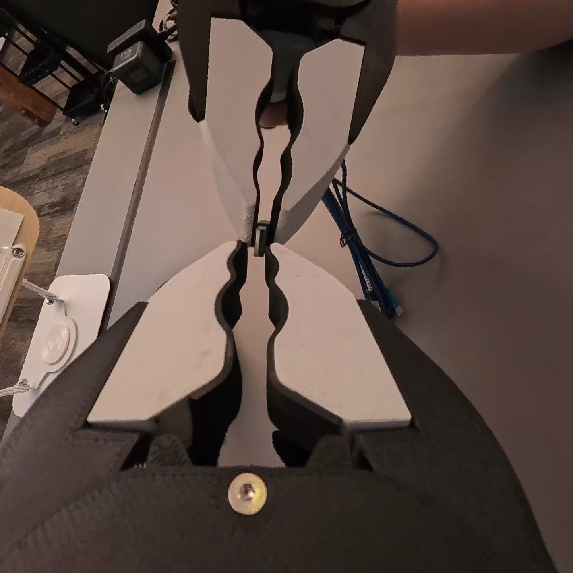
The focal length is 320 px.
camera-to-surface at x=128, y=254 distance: 47.7 cm.
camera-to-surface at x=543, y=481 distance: 23.9 cm.
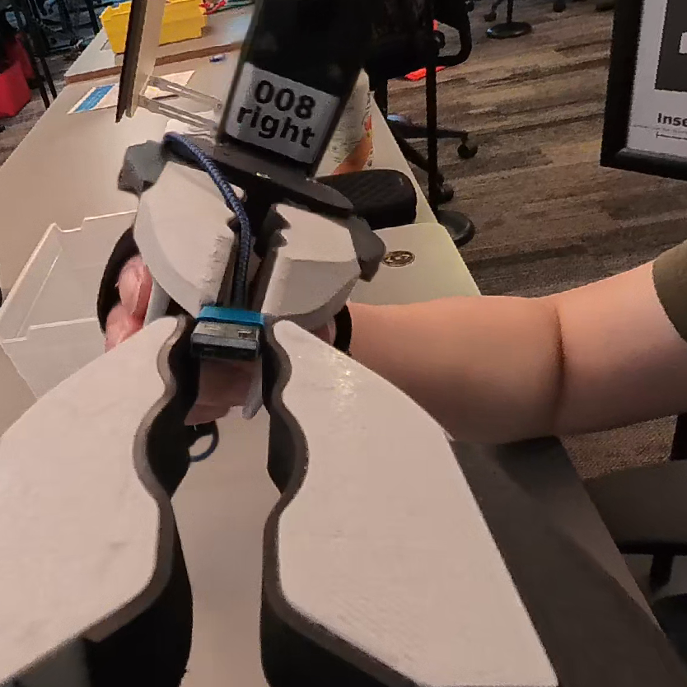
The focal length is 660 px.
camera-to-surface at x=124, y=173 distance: 19.9 cm.
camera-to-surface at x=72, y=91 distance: 169.5 cm.
